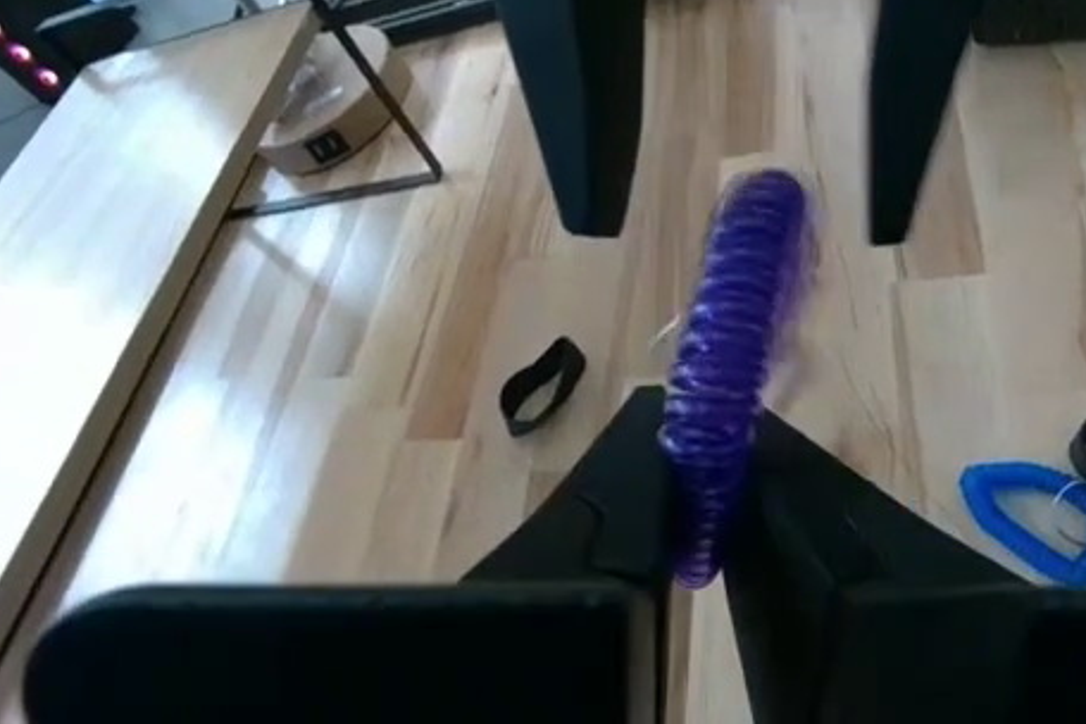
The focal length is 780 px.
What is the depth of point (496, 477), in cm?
39.4
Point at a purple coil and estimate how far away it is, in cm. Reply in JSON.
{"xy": [760, 232], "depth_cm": 8.9}
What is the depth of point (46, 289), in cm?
36.9
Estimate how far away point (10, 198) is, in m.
0.443
